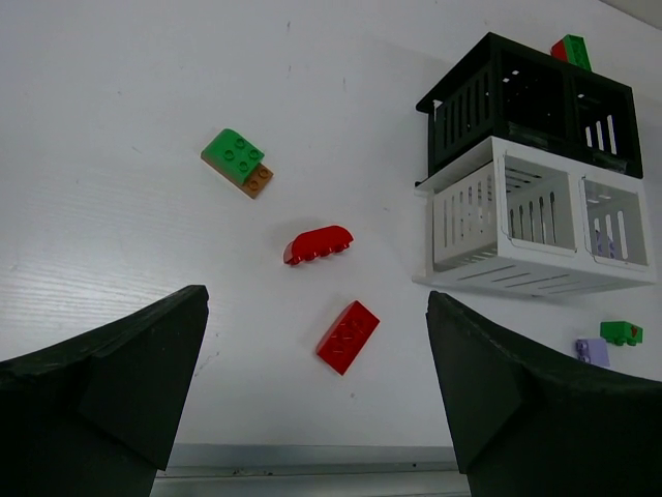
Looking at the image, is the red lego @ <355, 325> situated on the gripper's left or right? Format: JSON
=> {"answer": "right"}
What distance along the pointing axis separates the jaws from the red lego @ <355, 325>, in millimeters? A rough figure will do. Format: JSON
=> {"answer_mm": 106}
